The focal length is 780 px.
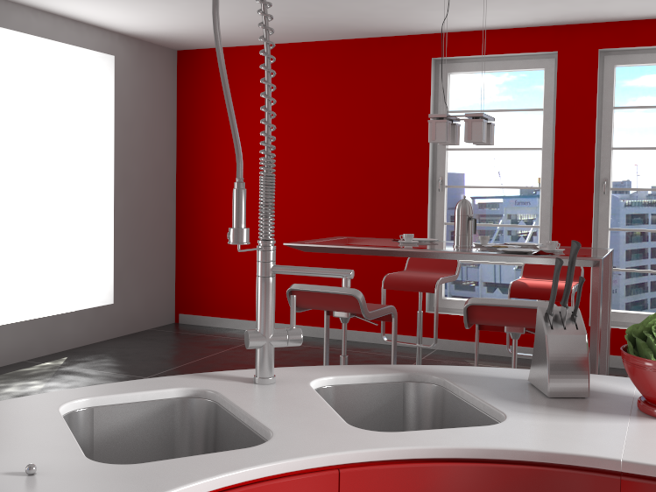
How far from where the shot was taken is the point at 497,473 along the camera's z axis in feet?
4.27

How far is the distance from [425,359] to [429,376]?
433 centimetres

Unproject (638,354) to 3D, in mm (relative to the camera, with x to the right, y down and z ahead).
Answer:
(618, 217, 1549)

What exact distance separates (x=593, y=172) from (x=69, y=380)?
4.07 m

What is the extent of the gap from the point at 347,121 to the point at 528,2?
1959 millimetres

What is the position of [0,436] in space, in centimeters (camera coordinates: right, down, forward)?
(-55, 32, 131)

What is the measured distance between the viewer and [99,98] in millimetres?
6608

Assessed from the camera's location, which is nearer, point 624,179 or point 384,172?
point 624,179

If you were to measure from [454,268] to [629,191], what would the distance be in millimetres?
1625

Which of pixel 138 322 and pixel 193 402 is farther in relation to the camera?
pixel 138 322

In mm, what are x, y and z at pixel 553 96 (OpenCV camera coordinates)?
(1774, -1173, 6064)

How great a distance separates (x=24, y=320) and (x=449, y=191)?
348 cm

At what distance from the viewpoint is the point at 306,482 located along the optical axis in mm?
1239

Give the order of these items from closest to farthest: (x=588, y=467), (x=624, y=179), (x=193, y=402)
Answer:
1. (x=588, y=467)
2. (x=193, y=402)
3. (x=624, y=179)

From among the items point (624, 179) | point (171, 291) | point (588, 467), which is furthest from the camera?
point (171, 291)

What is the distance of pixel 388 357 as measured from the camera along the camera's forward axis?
6.11 metres

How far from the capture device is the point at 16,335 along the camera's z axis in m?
5.70

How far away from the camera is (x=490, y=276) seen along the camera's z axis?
6370 millimetres

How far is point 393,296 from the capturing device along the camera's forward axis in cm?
659

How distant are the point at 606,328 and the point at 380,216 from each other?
102 inches

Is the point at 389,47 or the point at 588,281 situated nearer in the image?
the point at 588,281

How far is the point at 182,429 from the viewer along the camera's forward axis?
1.65 meters

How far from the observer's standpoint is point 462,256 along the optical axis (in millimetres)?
4002
